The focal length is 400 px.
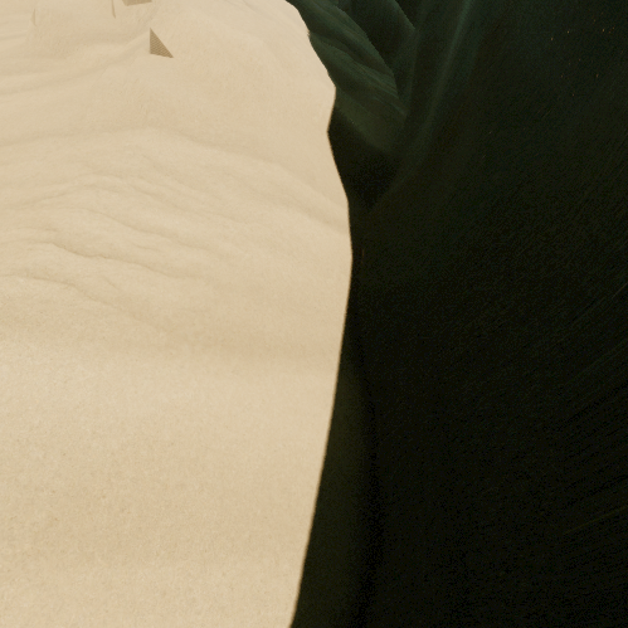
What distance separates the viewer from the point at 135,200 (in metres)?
2.48

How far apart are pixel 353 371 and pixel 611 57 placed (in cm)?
213

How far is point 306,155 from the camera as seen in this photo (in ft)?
12.6

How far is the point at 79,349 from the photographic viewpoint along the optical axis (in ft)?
6.14

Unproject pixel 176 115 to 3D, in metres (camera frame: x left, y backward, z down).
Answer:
(1.12, -3.11, -1.62)

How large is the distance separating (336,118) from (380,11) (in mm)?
11278

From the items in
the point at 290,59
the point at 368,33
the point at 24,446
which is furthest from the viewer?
the point at 368,33

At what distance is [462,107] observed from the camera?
2.90 m

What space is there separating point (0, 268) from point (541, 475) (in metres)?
2.50

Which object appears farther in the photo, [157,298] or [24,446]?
[157,298]

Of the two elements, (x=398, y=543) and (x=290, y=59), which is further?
(x=290, y=59)

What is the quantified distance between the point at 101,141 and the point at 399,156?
2803 mm

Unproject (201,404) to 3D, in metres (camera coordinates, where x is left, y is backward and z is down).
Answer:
(0.60, -2.11, 0.47)

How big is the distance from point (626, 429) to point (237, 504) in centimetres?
167

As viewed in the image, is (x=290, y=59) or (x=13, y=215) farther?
(x=290, y=59)

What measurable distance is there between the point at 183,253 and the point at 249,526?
1576 mm

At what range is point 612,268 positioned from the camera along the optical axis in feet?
4.52

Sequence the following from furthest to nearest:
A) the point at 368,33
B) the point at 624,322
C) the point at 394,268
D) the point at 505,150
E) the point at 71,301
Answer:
1. the point at 368,33
2. the point at 394,268
3. the point at 505,150
4. the point at 71,301
5. the point at 624,322

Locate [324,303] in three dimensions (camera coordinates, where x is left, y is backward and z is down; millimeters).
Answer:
(-65, -3016, -83)

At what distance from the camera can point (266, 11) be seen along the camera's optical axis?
4126mm

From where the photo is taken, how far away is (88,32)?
398 cm

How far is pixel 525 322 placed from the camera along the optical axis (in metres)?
1.67

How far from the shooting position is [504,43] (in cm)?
244
